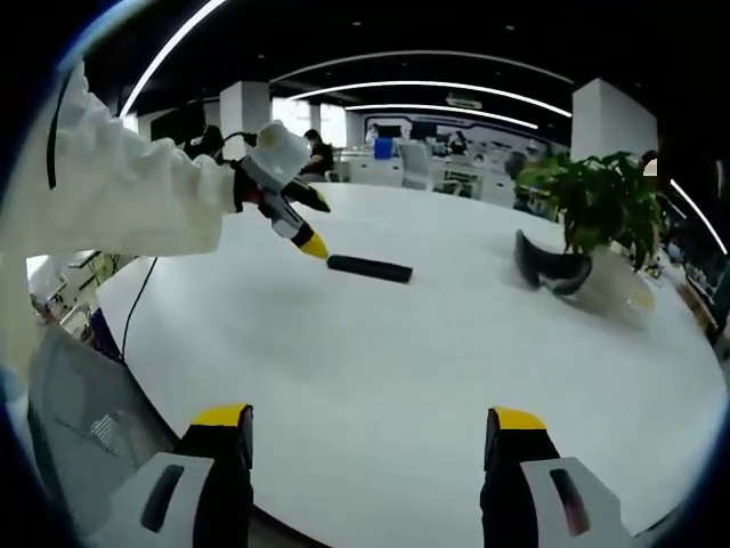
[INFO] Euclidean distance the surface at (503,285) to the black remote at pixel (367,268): 0.25 m
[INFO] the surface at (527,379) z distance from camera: 0.23 m
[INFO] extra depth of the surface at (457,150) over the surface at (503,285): 3.45 m
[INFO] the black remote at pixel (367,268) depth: 0.41 m
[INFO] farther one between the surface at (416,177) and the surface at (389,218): the surface at (416,177)
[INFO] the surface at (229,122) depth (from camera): 2.53 m
